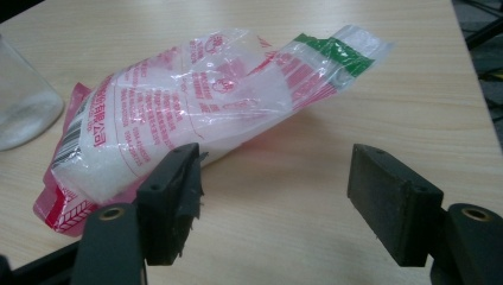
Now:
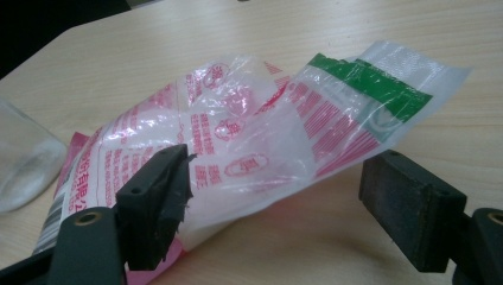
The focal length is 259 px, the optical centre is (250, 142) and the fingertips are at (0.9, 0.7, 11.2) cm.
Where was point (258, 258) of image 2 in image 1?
[244, 183]
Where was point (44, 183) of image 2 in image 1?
[41, 127]
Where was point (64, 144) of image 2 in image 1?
[60, 96]
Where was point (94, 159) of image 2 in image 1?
[110, 94]
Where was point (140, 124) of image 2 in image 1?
[149, 74]
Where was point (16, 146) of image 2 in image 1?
[17, 89]
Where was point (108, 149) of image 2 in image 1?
[123, 87]
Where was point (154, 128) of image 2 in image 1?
[161, 79]
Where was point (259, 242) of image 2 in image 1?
[246, 173]
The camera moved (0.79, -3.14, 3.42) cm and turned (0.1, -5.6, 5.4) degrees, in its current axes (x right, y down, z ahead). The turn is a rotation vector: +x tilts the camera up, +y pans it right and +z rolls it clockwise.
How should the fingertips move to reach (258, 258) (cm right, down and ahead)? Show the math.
Same point in image 1: (244, 183)
Lens distortion: small
Corrected for the turn = (244, 183) rotated by (-0.1, 5.6, -5.4) degrees = (273, 183)
Disparity in y = 183 − 258 = -75 px
Pixels from centre = 183 − 142 = 41 px
Depth = (focal length × move down − pixels from centre × move ahead) / disparity = (259 × (-3.14) − 41 × 3.42) / (-75) = (-813.26 − 140.22) / (-75) = -953.48 / (-75) = 12.7 cm
Right of the camera = (x − centre x) × depth / focal length = (258 − 250) × 12.7 / 259 = 0.4 cm
Down from the camera = (y − centre y) × depth / focal length = (258 − 142) × 12.7 / 259 = 5.7 cm
From the fingertips = (right, down, depth) − fingertips = (0.4, 5.7, 12.7) − (0.9, 0.7, 11.2) = (-0.5, 5.0, 1.5) cm
Between the fingers? no
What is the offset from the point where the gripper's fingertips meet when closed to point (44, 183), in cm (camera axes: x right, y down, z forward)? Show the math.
Same point in image 1: (41, 127)
Lens distortion: small
Corrected for the turn = (41, 127) rotated by (-0.1, 5.6, -5.4) degrees = (79, 146)
Disparity in y = 146 − 183 = -37 px
Pixels from centre = 146 − 142 = 4 px
Depth = (focal length × move down − pixels from centre × move ahead) / disparity = (259 × (-3.14) − 4 × 3.42) / (-37) = (-813.26 − 13.68) / (-37) = -826.94 / (-37) = 22.3 cm
Right of the camera ≈ -18.0 cm
Down from the camera ≈ 3.6 cm
From the fingertips = (right, down, depth) − fingertips = (-18.0, 3.6, 22.3) − (0.9, 0.7, 11.2) = (-18.9, 2.9, 11.1) cm
Between the fingers? no
